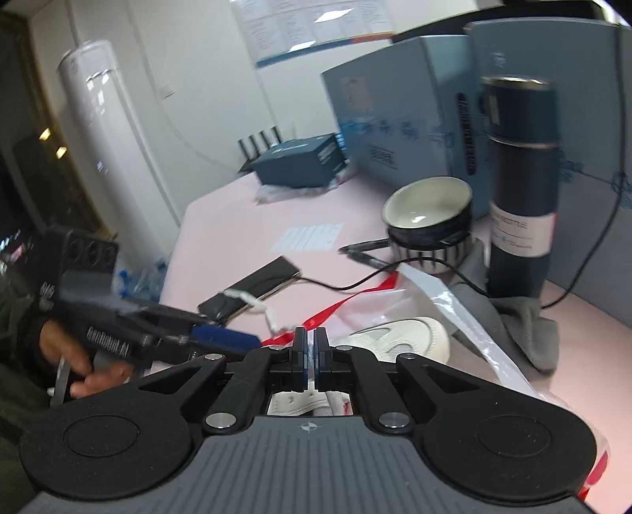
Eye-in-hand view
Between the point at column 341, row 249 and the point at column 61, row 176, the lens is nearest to the point at column 341, row 249.
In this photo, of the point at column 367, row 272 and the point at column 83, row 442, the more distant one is the point at column 367, row 272.
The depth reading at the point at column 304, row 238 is 527 millimetres.
